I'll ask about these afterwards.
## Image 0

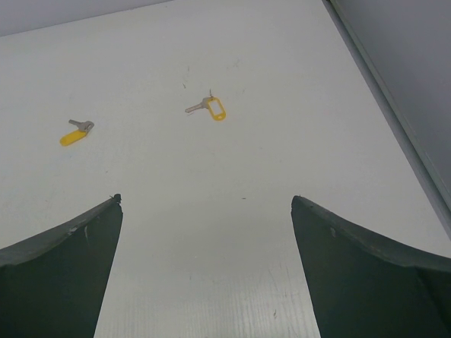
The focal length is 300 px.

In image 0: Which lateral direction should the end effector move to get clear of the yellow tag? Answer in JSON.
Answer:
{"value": "right"}
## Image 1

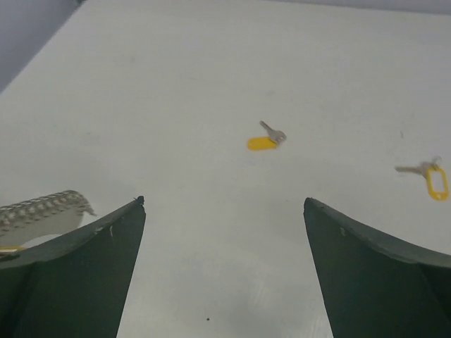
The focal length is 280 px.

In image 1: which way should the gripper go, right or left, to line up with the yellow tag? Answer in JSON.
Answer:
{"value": "right"}
